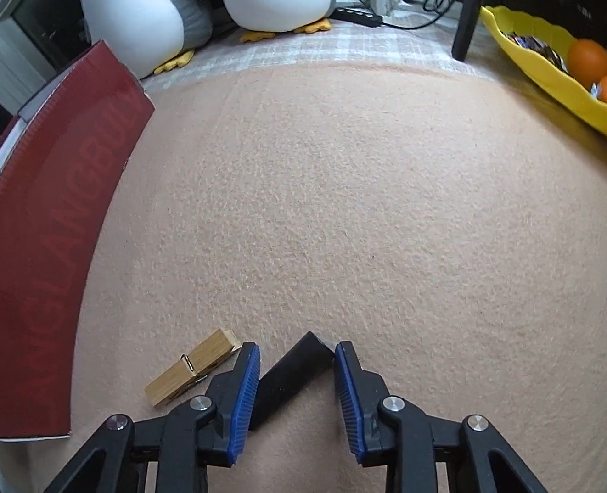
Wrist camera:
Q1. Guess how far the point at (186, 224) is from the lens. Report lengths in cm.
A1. 17.0 cm from the camera.

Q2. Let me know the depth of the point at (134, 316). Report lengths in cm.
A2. The point at (134, 316) sits about 15.1 cm away.

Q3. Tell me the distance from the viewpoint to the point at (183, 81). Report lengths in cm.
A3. Approximately 25.8 cm.

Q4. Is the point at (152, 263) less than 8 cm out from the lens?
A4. no

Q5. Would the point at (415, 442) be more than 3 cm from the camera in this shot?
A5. yes

